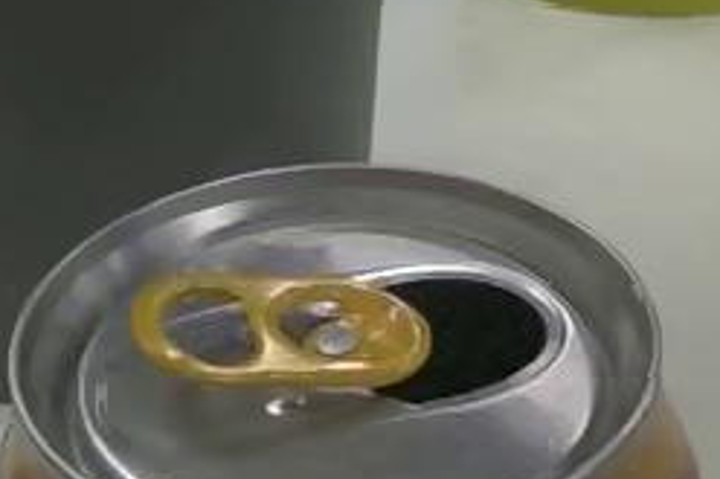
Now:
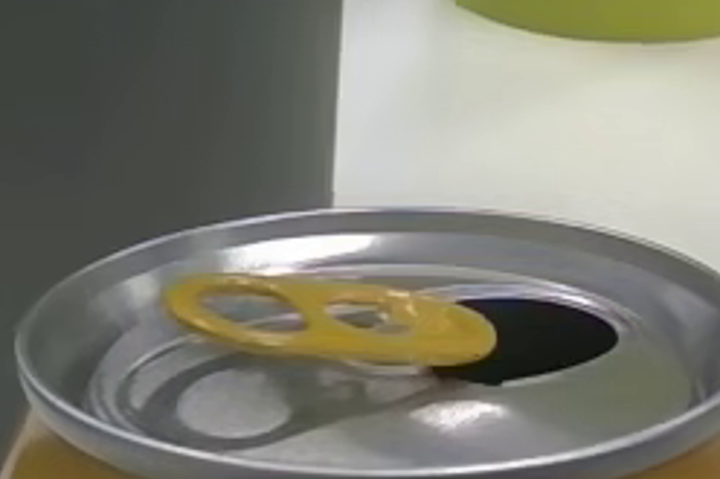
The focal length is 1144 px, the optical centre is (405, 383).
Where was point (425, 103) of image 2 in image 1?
[451, 70]
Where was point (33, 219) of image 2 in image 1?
[94, 157]
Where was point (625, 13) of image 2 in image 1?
out of view
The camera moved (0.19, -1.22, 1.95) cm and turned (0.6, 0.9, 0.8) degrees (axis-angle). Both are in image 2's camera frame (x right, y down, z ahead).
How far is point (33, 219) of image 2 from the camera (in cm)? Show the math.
Match in image 1: (94, 157)
Lens distortion: small
With the camera's turn undone = (94, 157) rotated by (-0.6, -0.9, -0.8) degrees = (72, 173)
Parallax in y = 173 - 219 = -46 px
Pixels from centre = 173 - 383 = -210 px
Depth = (focal length · move down - pixels from centre · move ahead) / parallax = (1144 · (-1.22) - (-210) · 1.95) / (-46) = (-1395.68 - (-409.5)) / (-46) = -986.18 / (-46) = 21.4 cm
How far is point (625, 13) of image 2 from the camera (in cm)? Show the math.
Match in image 1: out of view, so can't triangulate
Estimated depth ≈ 45.9 cm
